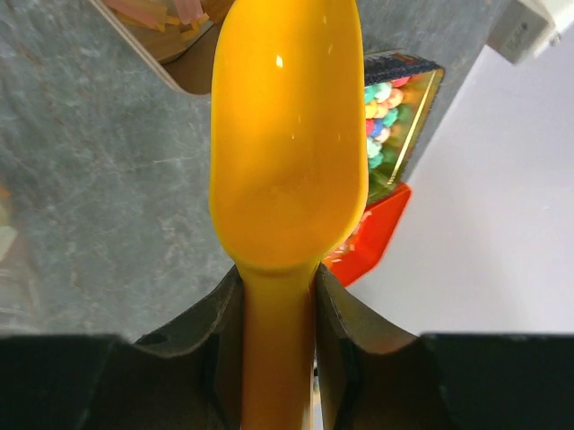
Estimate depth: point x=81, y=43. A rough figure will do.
196 mm
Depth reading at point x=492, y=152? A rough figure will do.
534 mm
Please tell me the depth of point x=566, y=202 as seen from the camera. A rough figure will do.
480 mm
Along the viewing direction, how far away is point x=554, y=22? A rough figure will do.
163 mm
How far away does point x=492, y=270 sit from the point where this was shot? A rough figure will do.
566 mm
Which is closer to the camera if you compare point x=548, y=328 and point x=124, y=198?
point x=124, y=198
